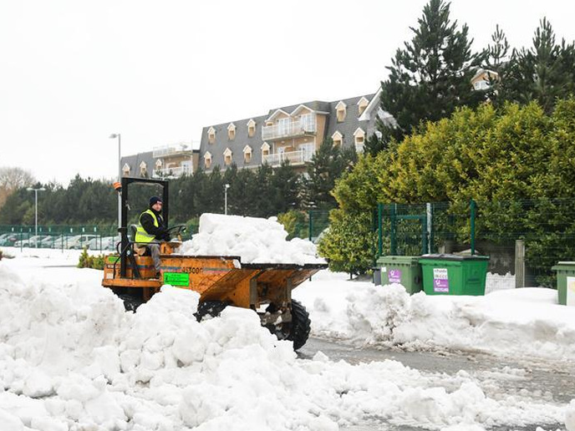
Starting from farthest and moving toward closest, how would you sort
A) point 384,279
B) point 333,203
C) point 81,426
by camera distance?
point 333,203, point 384,279, point 81,426

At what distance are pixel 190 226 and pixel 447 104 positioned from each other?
60.6 feet

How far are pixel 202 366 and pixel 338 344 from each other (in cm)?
448

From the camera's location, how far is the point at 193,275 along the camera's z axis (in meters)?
9.94

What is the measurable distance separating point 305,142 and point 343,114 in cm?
505

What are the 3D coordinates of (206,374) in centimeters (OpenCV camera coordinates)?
(-85, 167, 763)

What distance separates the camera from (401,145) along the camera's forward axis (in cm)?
2184

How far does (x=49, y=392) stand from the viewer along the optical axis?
7.34m

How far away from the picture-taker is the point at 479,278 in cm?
1586

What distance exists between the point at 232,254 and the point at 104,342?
8.88 ft

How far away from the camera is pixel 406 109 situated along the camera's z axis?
88.3 ft

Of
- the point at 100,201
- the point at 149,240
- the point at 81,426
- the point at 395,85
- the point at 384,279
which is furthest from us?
the point at 100,201

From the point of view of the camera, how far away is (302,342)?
10881 mm

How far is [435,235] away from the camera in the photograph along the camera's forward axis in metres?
19.9

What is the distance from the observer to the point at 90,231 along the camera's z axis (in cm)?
5189

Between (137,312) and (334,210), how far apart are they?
49.6 ft

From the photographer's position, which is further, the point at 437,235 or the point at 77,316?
the point at 437,235

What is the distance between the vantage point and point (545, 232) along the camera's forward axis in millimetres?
17280

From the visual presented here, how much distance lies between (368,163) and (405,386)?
50.8ft

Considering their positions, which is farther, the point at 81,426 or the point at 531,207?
the point at 531,207

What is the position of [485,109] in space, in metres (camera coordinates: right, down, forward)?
(5.73, -3.06, 20.90)

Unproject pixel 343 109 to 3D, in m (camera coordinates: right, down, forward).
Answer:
(5.04, -9.57, 65.67)

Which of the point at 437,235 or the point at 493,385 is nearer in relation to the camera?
the point at 493,385
